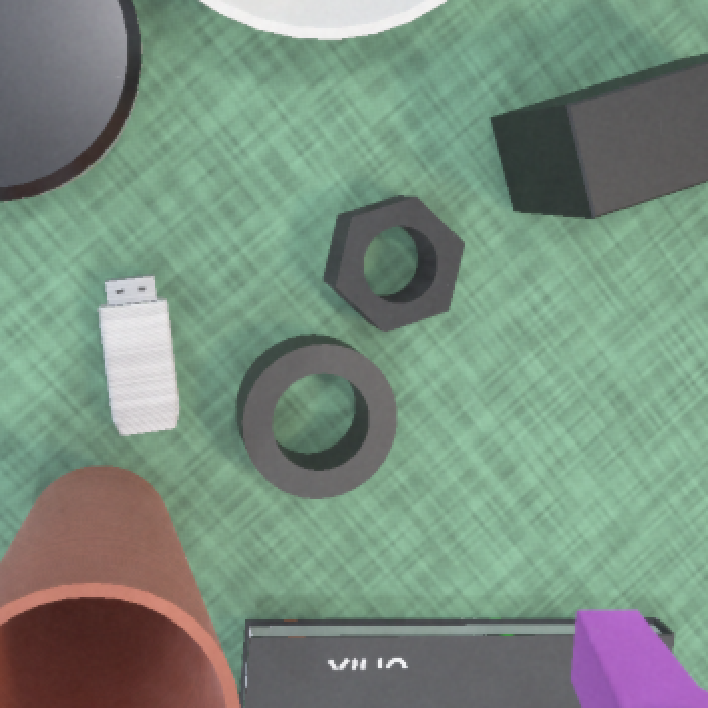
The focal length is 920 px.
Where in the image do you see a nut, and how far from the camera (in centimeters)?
[425, 278], 30.5 centimeters

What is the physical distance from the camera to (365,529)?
330 mm

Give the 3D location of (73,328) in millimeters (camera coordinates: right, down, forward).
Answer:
(-91, -8, 292)

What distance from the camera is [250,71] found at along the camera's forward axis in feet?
0.953

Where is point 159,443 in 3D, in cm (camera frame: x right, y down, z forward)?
(-6.5, 3.0, 30.6)

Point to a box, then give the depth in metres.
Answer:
(654,131), 0.266 metres

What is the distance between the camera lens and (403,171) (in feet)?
1.014

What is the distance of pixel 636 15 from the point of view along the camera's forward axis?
0.318 m

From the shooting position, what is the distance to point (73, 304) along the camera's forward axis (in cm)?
29.1

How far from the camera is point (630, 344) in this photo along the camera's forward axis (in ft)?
1.120

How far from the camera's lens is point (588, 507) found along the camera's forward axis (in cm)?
34.9

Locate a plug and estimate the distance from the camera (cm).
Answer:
[137, 357], 28.8 cm

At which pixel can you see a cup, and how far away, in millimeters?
[83,684], 264 millimeters

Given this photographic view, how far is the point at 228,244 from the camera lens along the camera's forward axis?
11.79 inches

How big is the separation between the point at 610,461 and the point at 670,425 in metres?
0.027

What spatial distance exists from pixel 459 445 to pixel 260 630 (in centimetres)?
9.4
